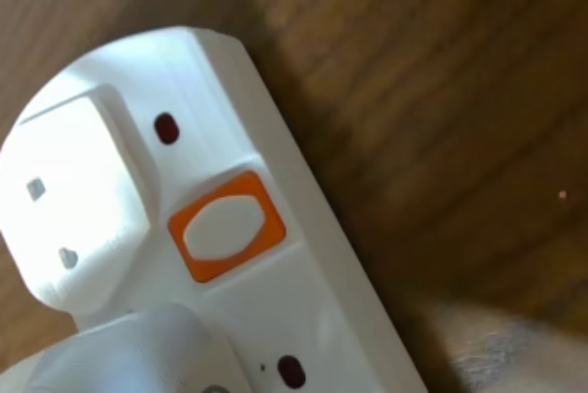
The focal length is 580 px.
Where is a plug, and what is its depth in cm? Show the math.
Pixel: (70, 198)
Edge pixels: (32, 116), (109, 294)
Size in the image = √((109 − 32)² + (294 − 116)²) = 194 px
Actual size ≈ 4.5 cm
Distance = focal length × actual size ÷ size in the image = 580 × 4.5 ÷ 194 = 13.5 cm
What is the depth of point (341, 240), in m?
0.125
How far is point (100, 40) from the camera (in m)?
0.156
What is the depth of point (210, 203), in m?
0.118
